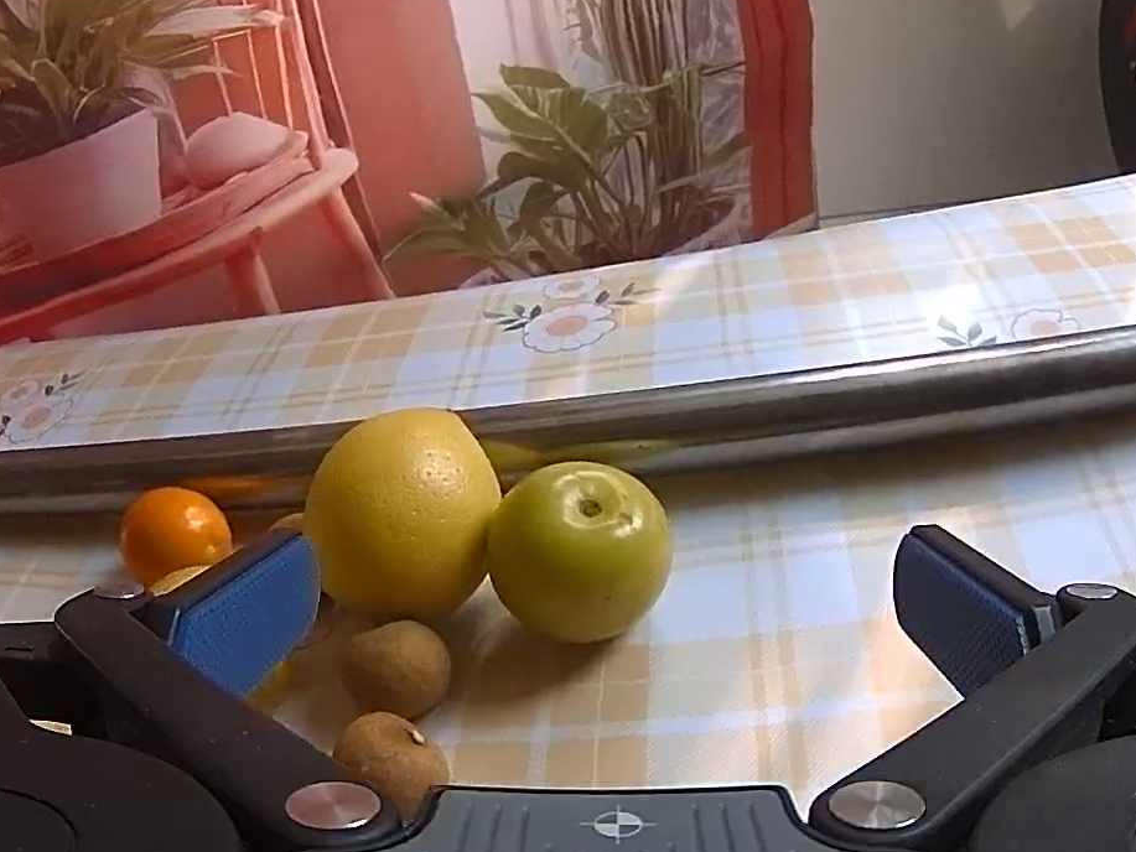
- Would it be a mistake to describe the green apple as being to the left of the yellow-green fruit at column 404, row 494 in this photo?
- yes
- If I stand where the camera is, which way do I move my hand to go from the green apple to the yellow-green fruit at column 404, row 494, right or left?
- left
